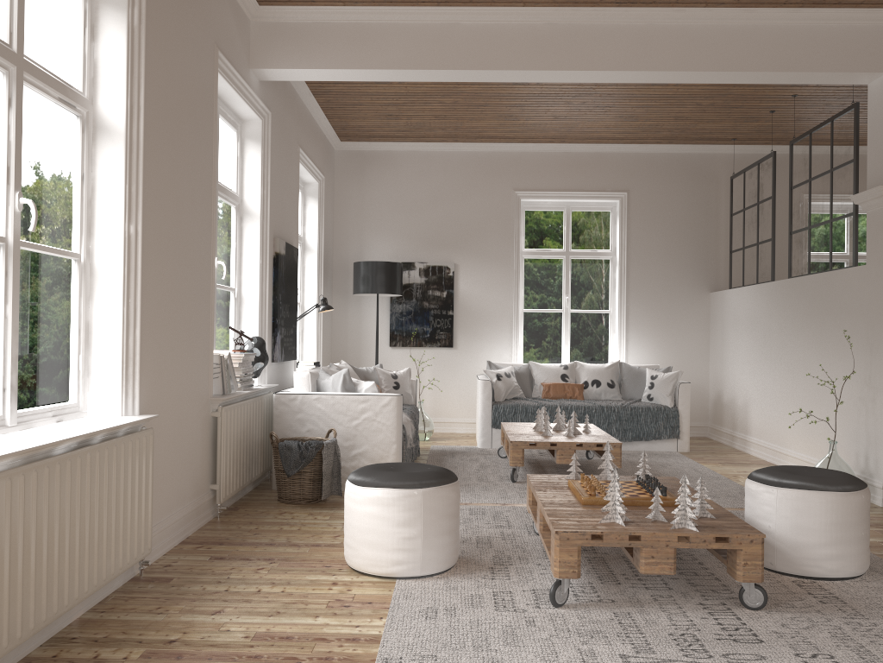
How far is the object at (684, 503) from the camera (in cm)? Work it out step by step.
Endpoints: (684, 475), (693, 530)
Actual size ≈ 21.4 cm
Size in pixels = sqrt((693 - 684)^2 + (530 - 475)^2) = 56 px
Focal length ≈ 760 px
Distance = focal length * actual size / size in pixels = 760 * 21.4 / 56 = 290.4 cm
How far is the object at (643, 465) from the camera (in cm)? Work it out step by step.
Endpoints: (643, 450), (649, 476)
Actual size ≈ 13.6 cm
Size in pixels = sqrt((649 - 643)^2 + (476 - 450)^2) = 27 px
Distance = focal length * actual size / size in pixels = 760 * 13.6 / 27 = 382.8 cm
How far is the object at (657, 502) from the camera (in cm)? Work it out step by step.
Endpoints: (656, 486), (665, 522)
Actual size ≈ 14.6 cm
Size in pixels = sqrt((665 - 656)^2 + (522 - 486)^2) = 37 px
Distance = focal length * actual size / size in pixels = 760 * 14.6 / 37 = 299.9 cm
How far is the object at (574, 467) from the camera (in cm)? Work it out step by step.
Endpoints: (576, 453), (567, 479)
Actual size ≈ 14.0 cm
Size in pixels = sqrt((576 - 567)^2 + (479 - 453)^2) = 28 px
Distance = focal length * actual size / size in pixels = 760 * 14.0 / 28 = 380.0 cm
